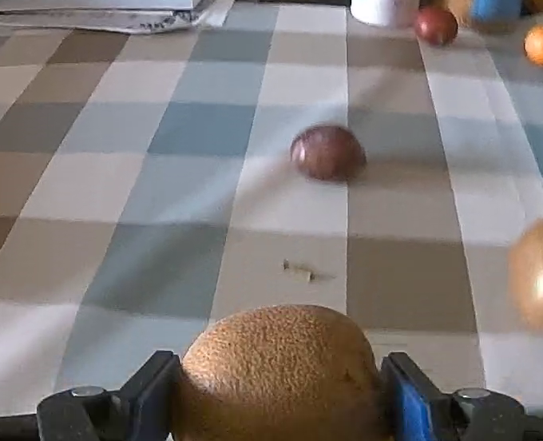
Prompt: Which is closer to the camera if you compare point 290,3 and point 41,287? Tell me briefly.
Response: Looks like point 41,287.

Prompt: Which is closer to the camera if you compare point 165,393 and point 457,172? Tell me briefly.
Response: Looks like point 165,393.

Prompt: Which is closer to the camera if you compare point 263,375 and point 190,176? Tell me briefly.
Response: Looks like point 263,375.

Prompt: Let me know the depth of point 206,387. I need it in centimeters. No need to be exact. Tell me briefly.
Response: 13 cm, roughly.

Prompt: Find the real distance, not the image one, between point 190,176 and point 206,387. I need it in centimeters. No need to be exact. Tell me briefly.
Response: Just about 24 cm.

